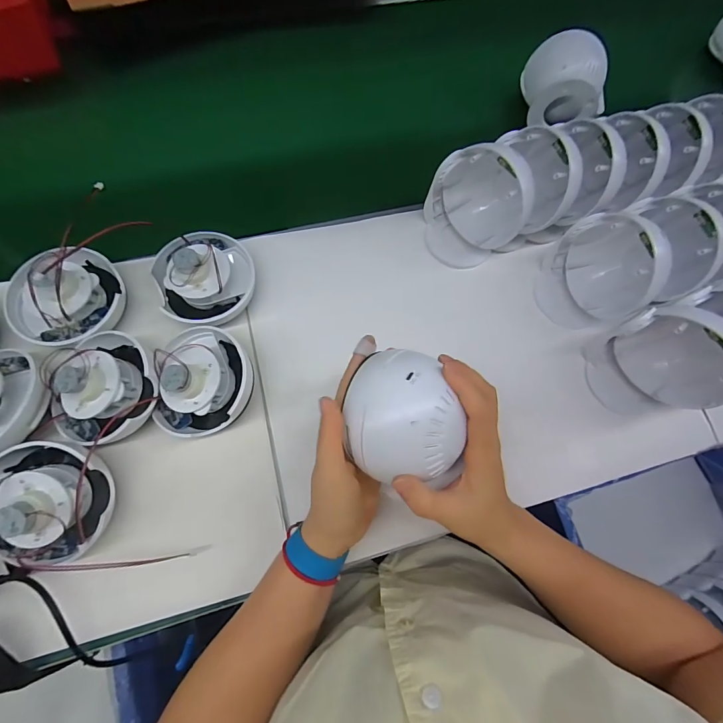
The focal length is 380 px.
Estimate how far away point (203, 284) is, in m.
0.370
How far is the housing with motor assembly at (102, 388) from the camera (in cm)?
35.4
